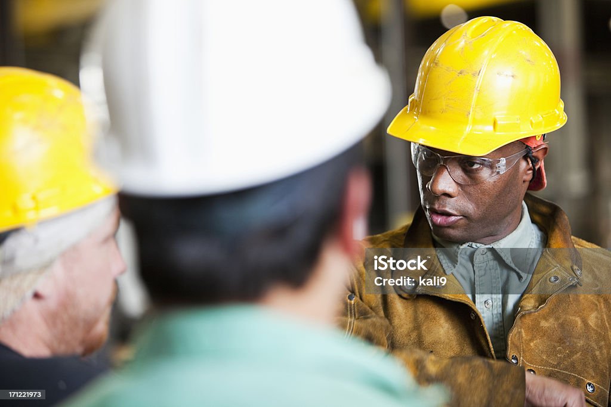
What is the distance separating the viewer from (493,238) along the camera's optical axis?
3441mm

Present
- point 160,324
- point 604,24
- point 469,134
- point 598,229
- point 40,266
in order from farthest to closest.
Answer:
point 604,24 → point 598,229 → point 40,266 → point 469,134 → point 160,324

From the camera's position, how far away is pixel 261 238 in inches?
72.2

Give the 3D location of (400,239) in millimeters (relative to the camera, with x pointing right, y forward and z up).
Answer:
(243, 3650, -92)

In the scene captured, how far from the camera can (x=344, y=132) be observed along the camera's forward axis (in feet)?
6.63

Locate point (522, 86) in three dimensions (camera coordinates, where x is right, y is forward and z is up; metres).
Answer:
(0.49, 3.23, 0.27)

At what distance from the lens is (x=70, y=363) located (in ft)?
12.9

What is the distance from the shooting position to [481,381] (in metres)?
3.14

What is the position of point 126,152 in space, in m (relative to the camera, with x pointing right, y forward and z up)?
(-0.24, 1.91, 0.07)

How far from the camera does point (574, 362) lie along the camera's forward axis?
10.8ft

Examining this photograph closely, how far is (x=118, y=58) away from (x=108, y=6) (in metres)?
0.16

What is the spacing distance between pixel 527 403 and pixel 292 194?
147 centimetres

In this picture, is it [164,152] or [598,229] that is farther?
[598,229]

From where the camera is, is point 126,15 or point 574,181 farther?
point 574,181

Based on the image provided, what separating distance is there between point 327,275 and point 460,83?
143cm

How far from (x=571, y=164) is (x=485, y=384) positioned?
454cm

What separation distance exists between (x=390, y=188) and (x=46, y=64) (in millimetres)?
2783

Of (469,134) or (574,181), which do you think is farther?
(574,181)

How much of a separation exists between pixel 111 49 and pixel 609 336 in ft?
5.87

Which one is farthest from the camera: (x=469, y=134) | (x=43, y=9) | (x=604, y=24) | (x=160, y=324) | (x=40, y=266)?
(x=43, y=9)

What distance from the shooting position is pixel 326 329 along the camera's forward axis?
1833 mm

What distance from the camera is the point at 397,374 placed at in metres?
1.83

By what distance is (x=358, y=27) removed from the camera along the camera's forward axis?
215 centimetres
